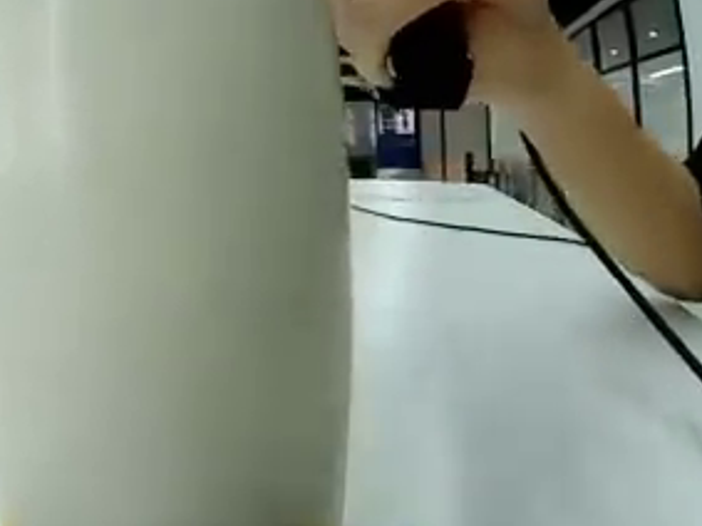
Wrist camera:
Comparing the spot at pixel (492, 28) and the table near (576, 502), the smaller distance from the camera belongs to the table near (576, 502).
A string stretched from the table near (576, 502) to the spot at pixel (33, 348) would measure 16 centimeters.
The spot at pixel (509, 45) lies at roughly 19 centimeters from the camera.
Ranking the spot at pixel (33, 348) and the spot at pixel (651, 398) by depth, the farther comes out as the spot at pixel (651, 398).
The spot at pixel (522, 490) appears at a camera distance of 15 centimeters.
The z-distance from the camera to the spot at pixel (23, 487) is 6 centimeters.
